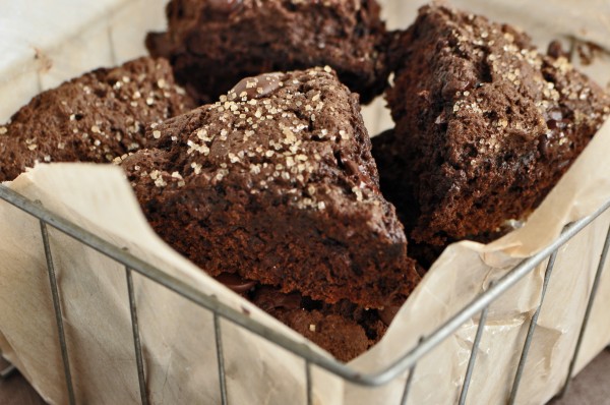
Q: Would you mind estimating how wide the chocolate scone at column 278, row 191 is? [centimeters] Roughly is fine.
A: 9 cm.
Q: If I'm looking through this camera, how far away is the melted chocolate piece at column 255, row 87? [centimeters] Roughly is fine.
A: 40 cm.
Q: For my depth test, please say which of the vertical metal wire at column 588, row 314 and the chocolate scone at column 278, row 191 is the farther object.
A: The vertical metal wire.
